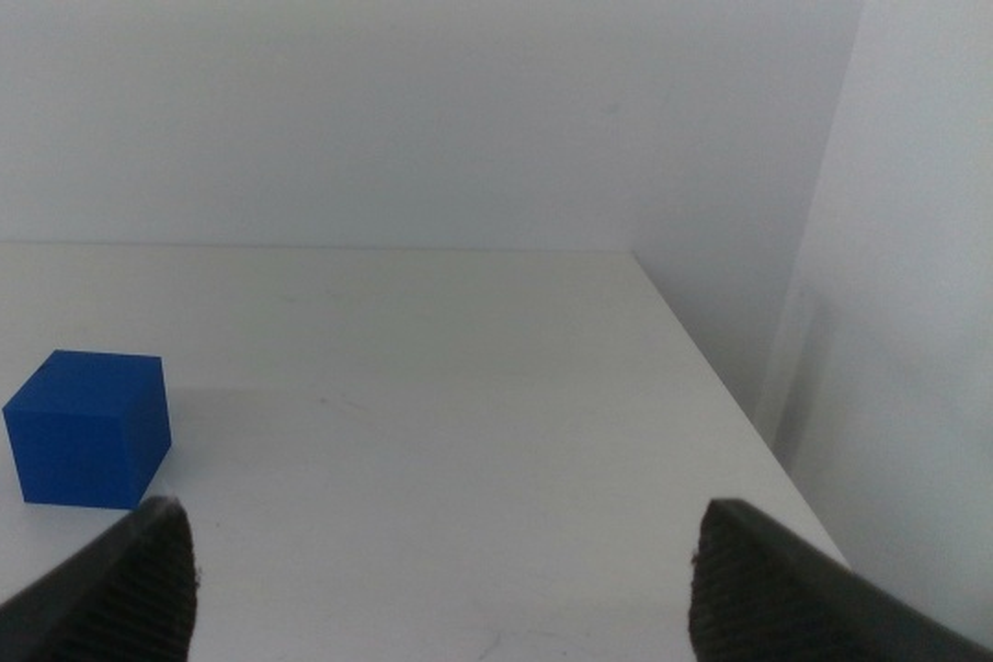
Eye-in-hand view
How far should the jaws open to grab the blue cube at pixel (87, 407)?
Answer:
around 7.6 centimeters
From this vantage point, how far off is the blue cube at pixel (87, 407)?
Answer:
around 35.4 centimeters
